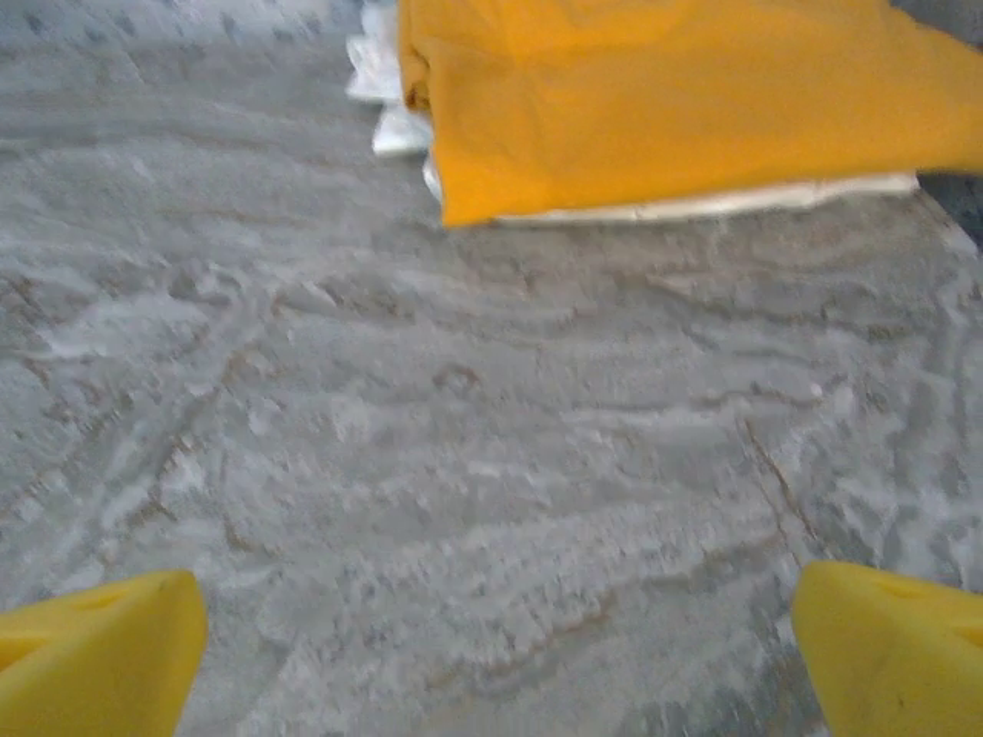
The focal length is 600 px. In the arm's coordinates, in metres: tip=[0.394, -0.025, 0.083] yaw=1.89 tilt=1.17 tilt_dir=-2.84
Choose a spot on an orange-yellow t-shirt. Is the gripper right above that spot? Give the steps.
Orange-yellow t-shirt: at (661, 92)
Where the gripper would land: (490, 700)
Gap right in the image ≈ 0.072 m
Gap up in the image ≈ 0.214 m
Image right, in the arm's axes = (cos(yaw), sin(yaw)) = (cos(1.89), sin(1.89)) = (-0.314, 0.949)
Image up, in the arm's axes = (-sin(yaw), cos(yaw)) = (-0.949, -0.314)
Move = gap right × image right + gap up × image up = 0.072 × (-0.314, 0.949) + 0.214 × (-0.949, -0.314) = (-0.226, 0.001) m
Goal = tip + move = (0.394, -0.025) + (-0.226, 0.001) = (0.168, -0.024) m
Distance to move = √((-0.226)² + 0.001²) = 0.226 m
Lined up (within 0.02 m)? 0.226 ≥ 0.02, so no
